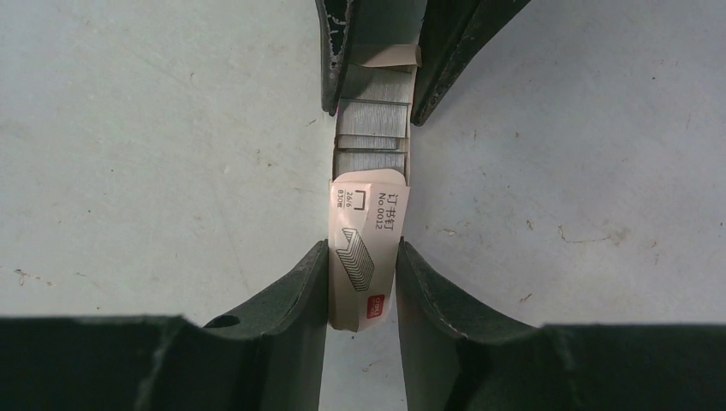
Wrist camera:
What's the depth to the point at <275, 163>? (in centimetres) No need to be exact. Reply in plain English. As far as I can tell, the point at <275, 163> is 14 cm from the camera.
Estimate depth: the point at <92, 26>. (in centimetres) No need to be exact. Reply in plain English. The depth of the point at <92, 26> is 12 cm.
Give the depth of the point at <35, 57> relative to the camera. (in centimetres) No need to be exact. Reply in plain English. The z-distance from the camera to the point at <35, 57> is 12 cm.
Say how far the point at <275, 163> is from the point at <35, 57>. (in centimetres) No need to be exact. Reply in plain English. distance from the point at <275, 163> to the point at <35, 57> is roughly 8 cm
